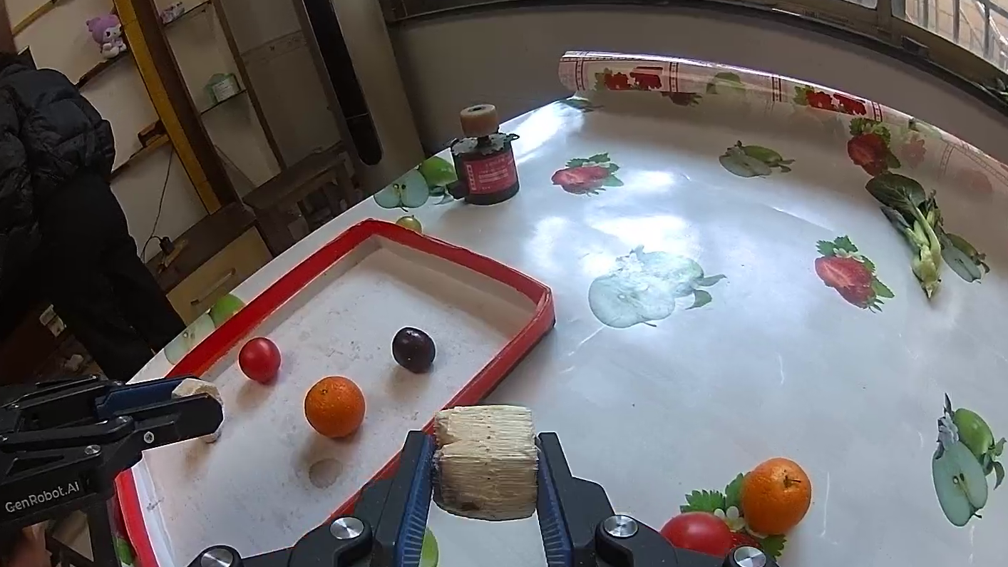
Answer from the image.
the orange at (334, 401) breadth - 3.5cm
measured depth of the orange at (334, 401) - 23.5cm
